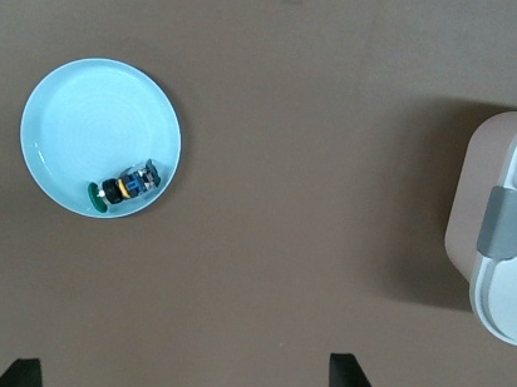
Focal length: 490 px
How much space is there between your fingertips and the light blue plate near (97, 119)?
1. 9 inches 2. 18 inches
2
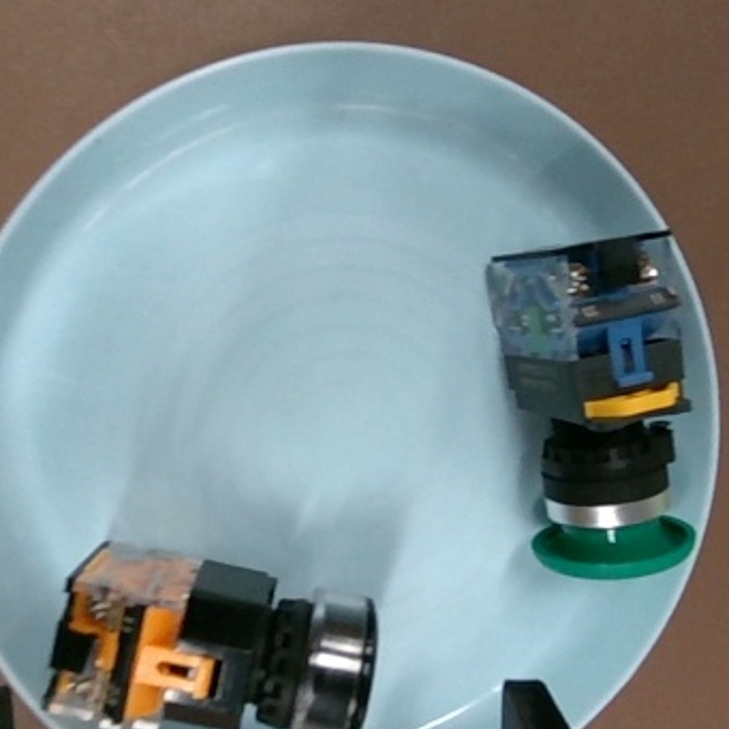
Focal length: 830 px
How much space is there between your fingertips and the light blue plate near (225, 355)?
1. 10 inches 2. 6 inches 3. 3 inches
3
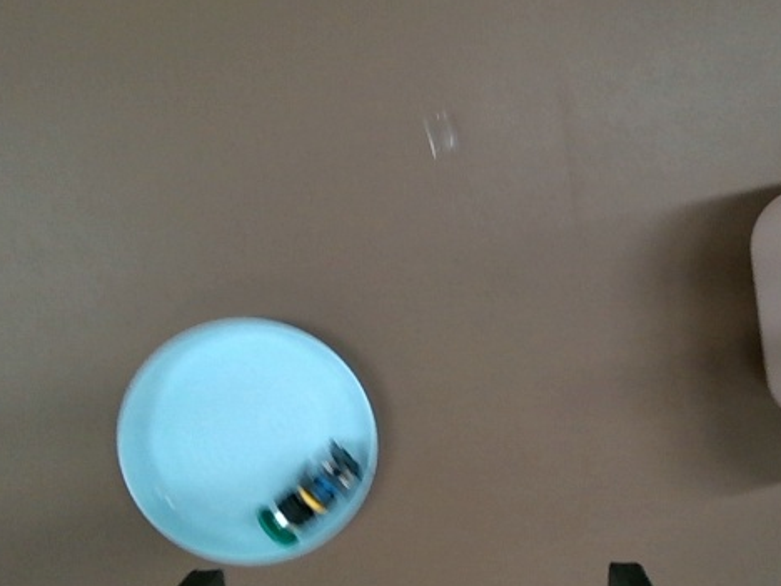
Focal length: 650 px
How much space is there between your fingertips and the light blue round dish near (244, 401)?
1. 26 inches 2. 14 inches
2
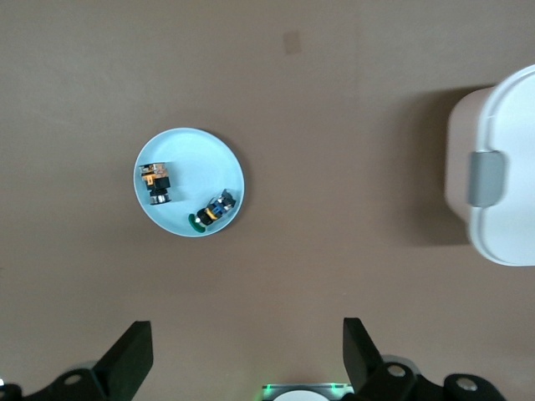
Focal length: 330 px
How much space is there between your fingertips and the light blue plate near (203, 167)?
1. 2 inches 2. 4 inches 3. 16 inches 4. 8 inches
3
